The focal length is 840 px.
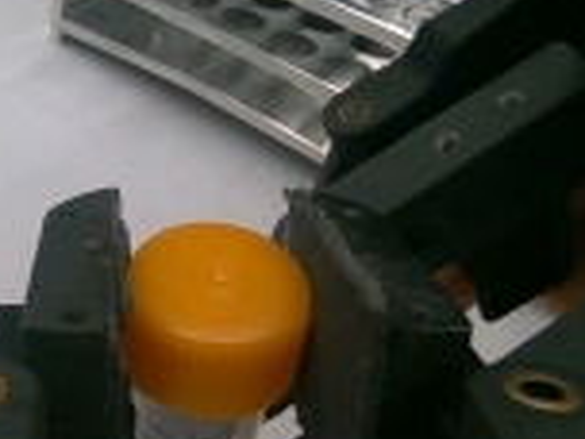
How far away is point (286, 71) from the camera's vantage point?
32.2 cm

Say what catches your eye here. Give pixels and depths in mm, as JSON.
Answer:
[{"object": "orange cap", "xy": [221, 313], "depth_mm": 90}]

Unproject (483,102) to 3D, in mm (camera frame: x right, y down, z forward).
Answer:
(26, -17, 128)

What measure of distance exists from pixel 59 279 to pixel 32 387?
0.053 feet

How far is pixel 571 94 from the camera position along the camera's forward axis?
0.408 feet

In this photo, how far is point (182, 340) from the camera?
0.087m

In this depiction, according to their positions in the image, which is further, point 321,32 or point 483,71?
point 321,32

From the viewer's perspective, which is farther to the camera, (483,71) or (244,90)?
(244,90)

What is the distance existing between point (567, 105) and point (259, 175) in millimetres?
217

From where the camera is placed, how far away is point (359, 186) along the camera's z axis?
0.128m

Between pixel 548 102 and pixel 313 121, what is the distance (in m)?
0.216

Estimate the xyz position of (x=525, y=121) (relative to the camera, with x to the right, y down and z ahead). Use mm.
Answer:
(31, -13, 124)

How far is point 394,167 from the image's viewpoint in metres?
0.127

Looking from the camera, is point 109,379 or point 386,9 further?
point 386,9

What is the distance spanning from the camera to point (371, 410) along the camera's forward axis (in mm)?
79

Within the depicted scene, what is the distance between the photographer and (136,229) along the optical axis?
297mm

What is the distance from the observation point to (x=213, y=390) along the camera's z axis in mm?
88
